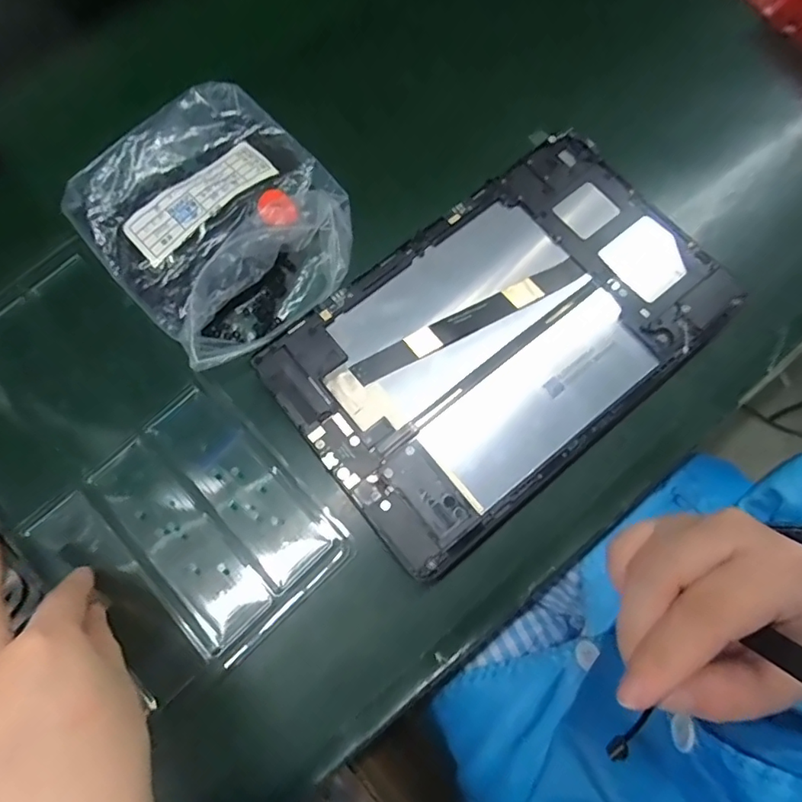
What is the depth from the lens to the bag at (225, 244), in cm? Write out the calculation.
Opposite edges: (141, 123), (298, 320)
Actual span parallel to the image plane ≈ 15.3 cm
Span in pixels = √((298 - 141)² + (320 - 123)²) = 252 px
Focal length ≈ 530 px
Depth = focal length × actual span / span in pixels = 530 × 15.3 / 252 = 32.2 cm
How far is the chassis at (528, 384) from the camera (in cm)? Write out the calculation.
Opposite edges: (338, 484), (674, 223)
Actual span parallel to the image plane ≈ 23.3 cm
Span in pixels = √((674 - 338)² + (484 - 223)²) = 425 px
Depth = focal length × actual span / span in pixels = 530 × 23.3 / 425 = 29.1 cm
